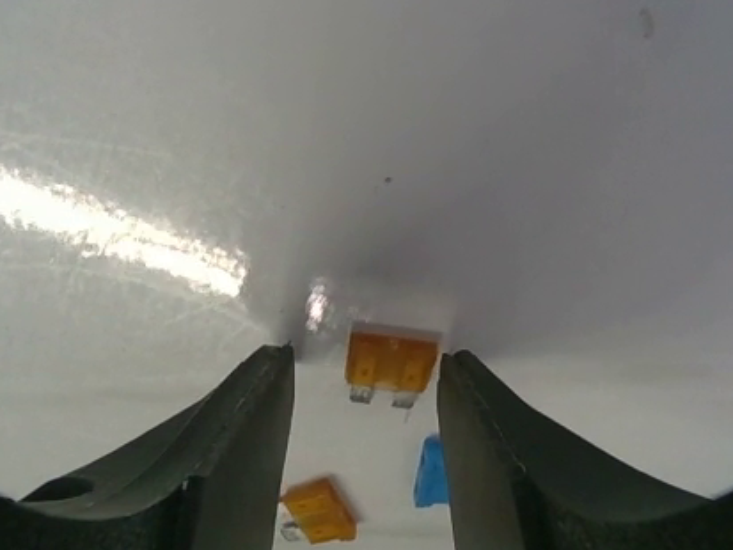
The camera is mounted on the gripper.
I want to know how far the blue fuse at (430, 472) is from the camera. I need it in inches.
roughly 6.6 inches

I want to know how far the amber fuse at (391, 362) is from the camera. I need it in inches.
roughly 5.9 inches

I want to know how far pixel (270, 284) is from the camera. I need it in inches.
roughly 5.8 inches

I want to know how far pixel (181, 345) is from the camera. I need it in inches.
roughly 6.1 inches

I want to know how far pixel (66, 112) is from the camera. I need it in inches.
roughly 5.1 inches

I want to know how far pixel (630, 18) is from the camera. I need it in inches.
roughly 4.6 inches

